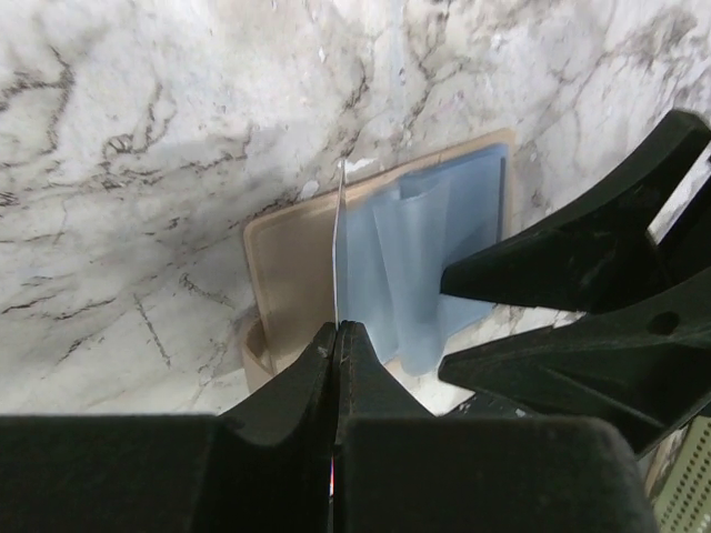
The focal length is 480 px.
1. Tell me which of pixel (x=83, y=342) and pixel (x=328, y=103) is more distant from the lens.
Pixel (x=328, y=103)
2. What distance separates pixel (x=46, y=253) from the camera? Round it.
Approximately 14 centimeters
3. Pick the nearer of pixel (x=691, y=270) and pixel (x=526, y=173).
Pixel (x=691, y=270)
4. What is the distance between the camera and pixel (x=103, y=342)? Round it.
Approximately 16 centimeters
5. What's the camera depth reading for pixel (x=160, y=321)? Round it.
Approximately 17 centimeters
